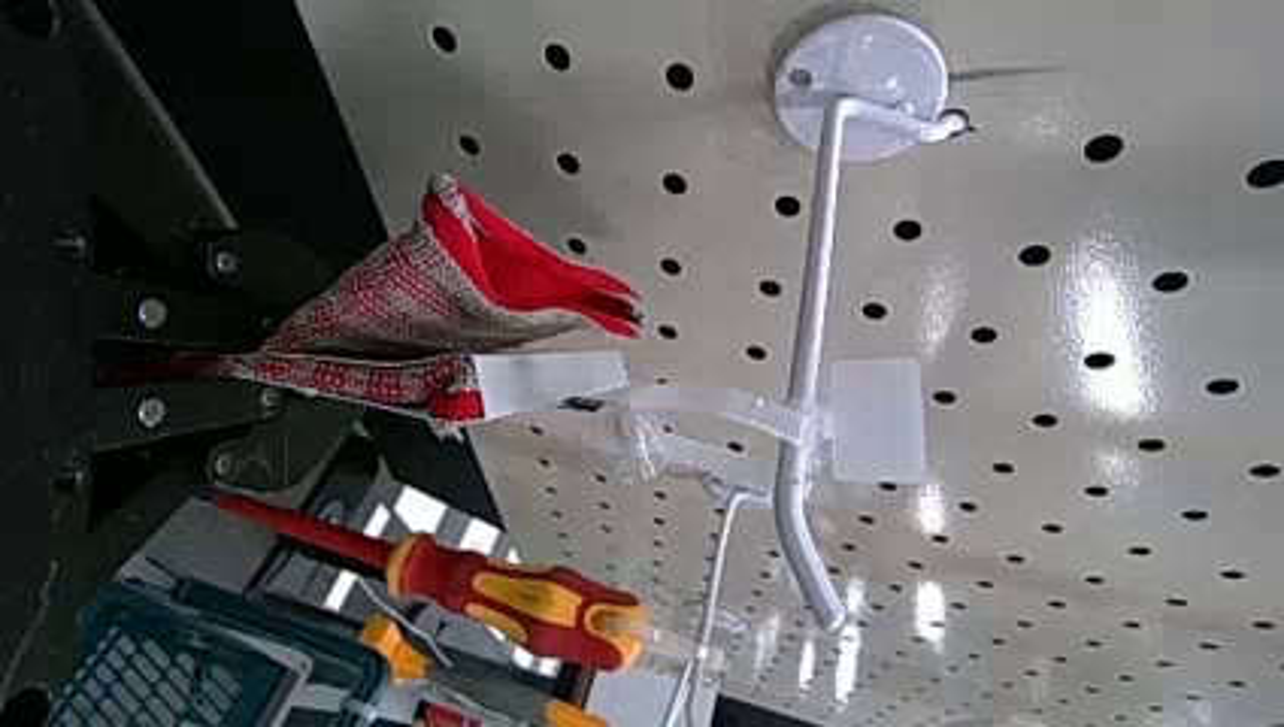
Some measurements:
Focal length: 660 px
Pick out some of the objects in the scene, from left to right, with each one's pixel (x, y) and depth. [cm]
- teal plastic basket: [149, 655]; 45.5 cm
- red and yellow screwdriver: [549, 610]; 24.1 cm
- white metal hook: [855, 86]; 13.5 cm

